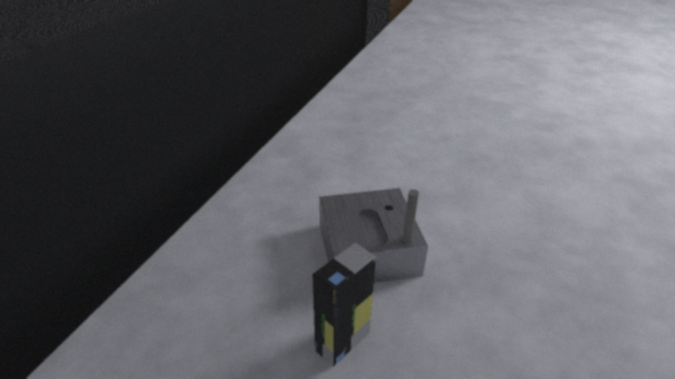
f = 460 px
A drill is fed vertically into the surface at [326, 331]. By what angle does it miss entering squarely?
90 deg
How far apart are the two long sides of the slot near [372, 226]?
2.2 cm
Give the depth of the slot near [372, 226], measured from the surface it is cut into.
0.6 cm
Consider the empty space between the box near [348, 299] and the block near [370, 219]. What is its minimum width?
3.8 cm
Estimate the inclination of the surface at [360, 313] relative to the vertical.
0 deg
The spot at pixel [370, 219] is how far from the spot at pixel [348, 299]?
14.1 cm
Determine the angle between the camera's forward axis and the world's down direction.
53 deg
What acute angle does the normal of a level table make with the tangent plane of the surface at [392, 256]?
1 deg
